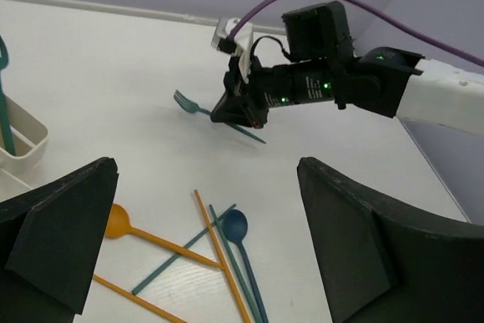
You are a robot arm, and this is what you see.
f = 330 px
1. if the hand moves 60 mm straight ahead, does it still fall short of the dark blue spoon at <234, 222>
yes
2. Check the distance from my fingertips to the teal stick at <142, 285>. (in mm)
293 mm
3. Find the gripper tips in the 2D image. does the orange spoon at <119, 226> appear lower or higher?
lower
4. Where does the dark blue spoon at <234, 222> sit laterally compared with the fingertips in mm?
28 mm to the right
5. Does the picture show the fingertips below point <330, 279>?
no
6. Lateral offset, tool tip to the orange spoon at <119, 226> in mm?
116 mm to the left
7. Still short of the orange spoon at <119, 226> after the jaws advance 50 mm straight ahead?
yes
